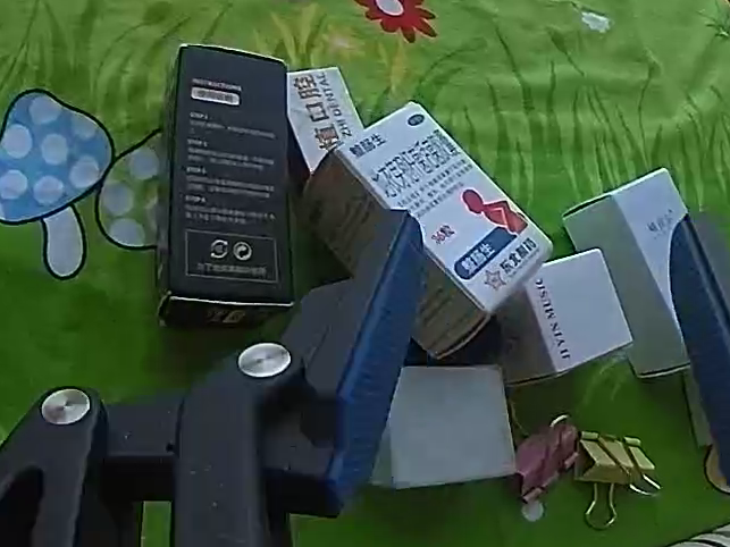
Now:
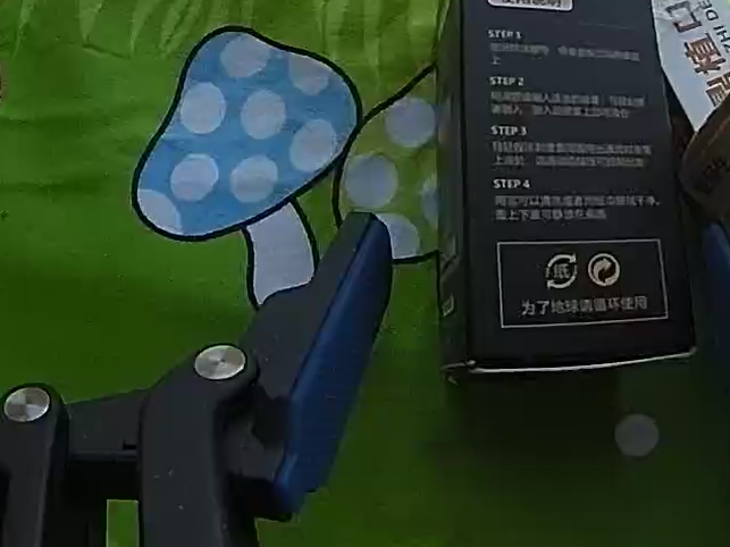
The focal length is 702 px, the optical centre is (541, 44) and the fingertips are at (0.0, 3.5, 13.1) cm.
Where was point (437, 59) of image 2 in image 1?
[162, 125]
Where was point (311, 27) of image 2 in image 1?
[86, 95]
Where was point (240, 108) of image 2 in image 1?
[40, 143]
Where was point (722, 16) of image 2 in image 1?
[344, 113]
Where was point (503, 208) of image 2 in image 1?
[190, 212]
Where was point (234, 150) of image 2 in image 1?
[36, 170]
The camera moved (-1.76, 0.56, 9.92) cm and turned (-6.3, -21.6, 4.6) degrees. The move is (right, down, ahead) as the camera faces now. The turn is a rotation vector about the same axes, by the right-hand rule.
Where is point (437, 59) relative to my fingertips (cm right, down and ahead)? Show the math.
Match in image 1: (162, 125)
Lens distortion: too large to triangulate
Depth by eye ≈ 15.0 cm
Right of the camera = (x − centre x) × depth / focal length = (437 − 541) × 15.0 / 702 = -2.2 cm
Down from the camera = (y − centre y) × depth / focal length = (59 − 44) × 15.0 / 702 = 0.3 cm
Offset = (right, down, depth) − fingertips = (-2.2, 0.3, 15.0) − (0.0, 3.5, 13.1) = (-2.2, -3.2, 1.9) cm
Would closing now pinch that exact spot? no
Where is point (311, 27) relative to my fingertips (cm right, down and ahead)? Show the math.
Match in image 1: (86, 95)
Lens distortion: too large to triangulate
Depth by eye ≈ 15.9 cm
Right of the camera ≈ -5.4 cm
Down from the camera ≈ -0.4 cm
Offset = (right, down, depth) − fingertips = (-5.4, -0.4, 15.9) − (0.0, 3.5, 13.1) = (-5.4, -3.9, 2.8) cm
Would closing now pinch that exact spot? no
